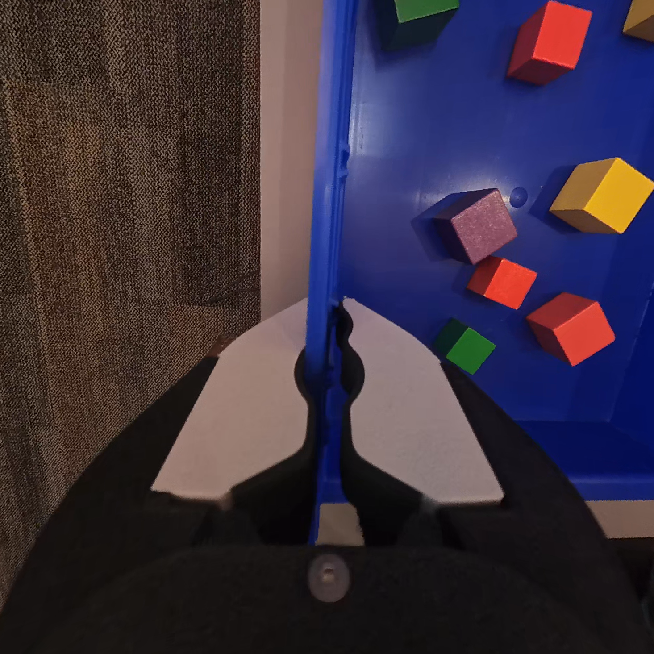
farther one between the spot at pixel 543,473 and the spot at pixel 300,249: the spot at pixel 300,249
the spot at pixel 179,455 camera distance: 7.0 cm
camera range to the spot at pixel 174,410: 8.0 cm
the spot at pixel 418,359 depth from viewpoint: 9.6 cm
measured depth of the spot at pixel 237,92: 80.5 cm
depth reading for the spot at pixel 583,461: 18.9 cm
